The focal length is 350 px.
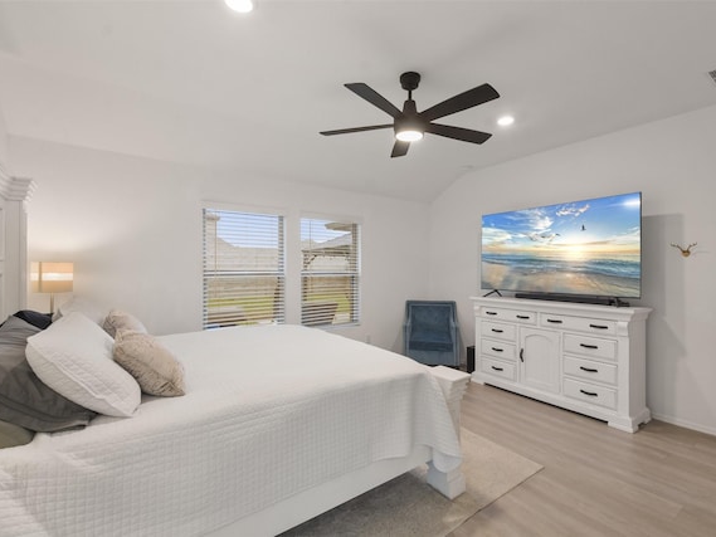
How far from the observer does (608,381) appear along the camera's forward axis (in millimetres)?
2953

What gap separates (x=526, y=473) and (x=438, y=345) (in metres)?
2.28

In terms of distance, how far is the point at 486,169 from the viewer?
14.9 ft

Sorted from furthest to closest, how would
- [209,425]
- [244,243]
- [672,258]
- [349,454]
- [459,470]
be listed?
[244,243] → [672,258] → [459,470] → [349,454] → [209,425]

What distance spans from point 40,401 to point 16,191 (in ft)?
6.79

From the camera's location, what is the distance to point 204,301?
3.79m

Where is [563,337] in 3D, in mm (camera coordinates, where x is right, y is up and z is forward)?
(1997, -671, 3270)

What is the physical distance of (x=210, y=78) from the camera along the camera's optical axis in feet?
8.43

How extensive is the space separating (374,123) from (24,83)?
8.64ft

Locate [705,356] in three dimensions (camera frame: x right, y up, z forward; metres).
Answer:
(2.93, -0.74, 2.78)

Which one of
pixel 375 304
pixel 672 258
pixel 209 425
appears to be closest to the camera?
pixel 209 425

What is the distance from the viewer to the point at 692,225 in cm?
286

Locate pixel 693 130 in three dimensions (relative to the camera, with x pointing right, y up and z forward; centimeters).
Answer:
(290, 119, 284)

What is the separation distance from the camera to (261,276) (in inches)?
164

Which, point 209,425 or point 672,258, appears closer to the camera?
point 209,425

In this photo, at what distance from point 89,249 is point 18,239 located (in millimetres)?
634

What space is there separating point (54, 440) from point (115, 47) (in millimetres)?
2296

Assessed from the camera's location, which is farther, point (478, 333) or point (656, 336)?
point (478, 333)

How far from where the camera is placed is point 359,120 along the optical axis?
3179 mm

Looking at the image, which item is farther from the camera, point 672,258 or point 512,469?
point 672,258

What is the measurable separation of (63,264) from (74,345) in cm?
198

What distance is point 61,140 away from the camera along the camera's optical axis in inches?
121

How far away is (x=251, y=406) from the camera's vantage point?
1536 mm
